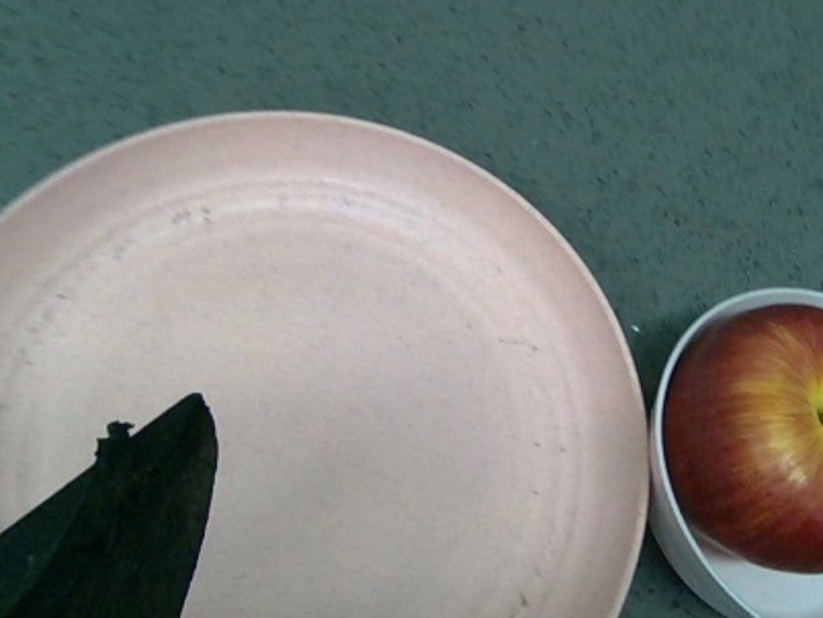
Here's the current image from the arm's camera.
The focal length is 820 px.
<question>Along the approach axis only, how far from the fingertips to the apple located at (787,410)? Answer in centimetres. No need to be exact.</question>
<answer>10 cm</answer>
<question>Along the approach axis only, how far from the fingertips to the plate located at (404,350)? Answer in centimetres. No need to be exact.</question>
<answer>16 cm</answer>
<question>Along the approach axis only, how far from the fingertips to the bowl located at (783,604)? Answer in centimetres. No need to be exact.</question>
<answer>10 cm</answer>
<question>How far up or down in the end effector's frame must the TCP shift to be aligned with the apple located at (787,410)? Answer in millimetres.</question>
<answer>81 mm down</answer>
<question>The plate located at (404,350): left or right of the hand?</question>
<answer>left</answer>
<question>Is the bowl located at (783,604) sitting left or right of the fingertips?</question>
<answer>right</answer>
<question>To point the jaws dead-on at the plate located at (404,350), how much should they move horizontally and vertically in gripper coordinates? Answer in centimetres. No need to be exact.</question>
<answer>3 cm left, then 10 cm down</answer>
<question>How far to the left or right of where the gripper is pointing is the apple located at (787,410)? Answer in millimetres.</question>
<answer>79 mm right</answer>
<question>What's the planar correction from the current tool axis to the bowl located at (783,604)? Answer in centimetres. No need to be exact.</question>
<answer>9 cm right, then 16 cm down</answer>
